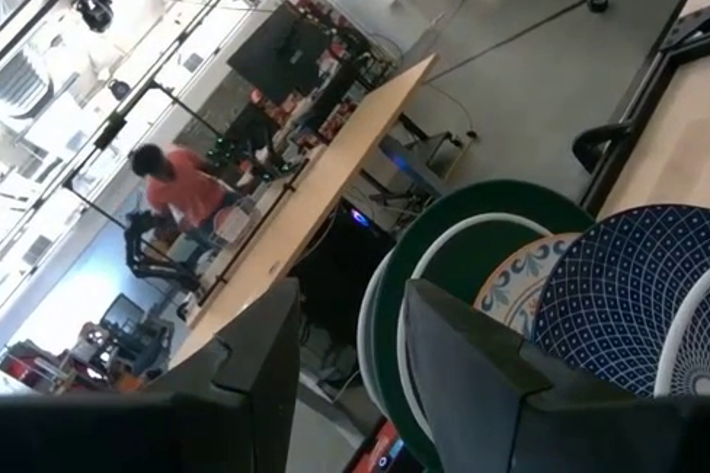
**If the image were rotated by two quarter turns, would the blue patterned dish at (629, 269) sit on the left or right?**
left

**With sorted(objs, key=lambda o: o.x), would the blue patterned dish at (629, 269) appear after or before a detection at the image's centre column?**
after

